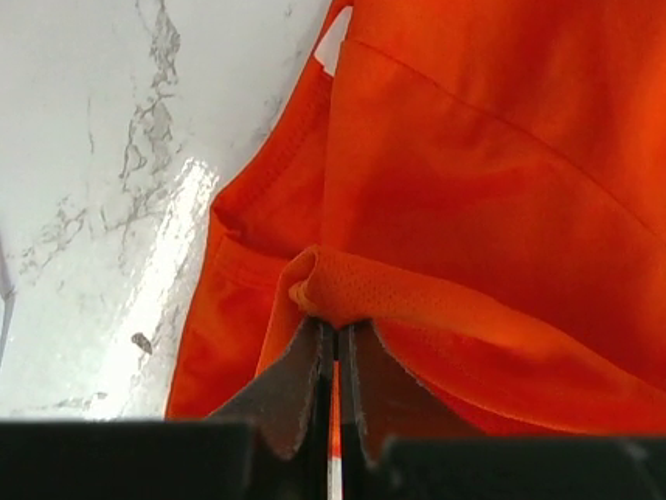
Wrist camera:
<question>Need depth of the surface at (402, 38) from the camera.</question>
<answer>~22.6 cm</answer>
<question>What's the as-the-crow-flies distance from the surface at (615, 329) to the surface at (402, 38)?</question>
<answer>~14.2 cm</answer>
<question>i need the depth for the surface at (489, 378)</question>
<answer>~21.9 cm</answer>
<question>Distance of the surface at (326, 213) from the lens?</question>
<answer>~23.3 cm</answer>
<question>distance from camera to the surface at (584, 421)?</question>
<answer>~22.9 cm</answer>
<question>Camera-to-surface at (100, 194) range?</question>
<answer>~23.9 cm</answer>
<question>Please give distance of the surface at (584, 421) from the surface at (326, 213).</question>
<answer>~12.6 cm</answer>
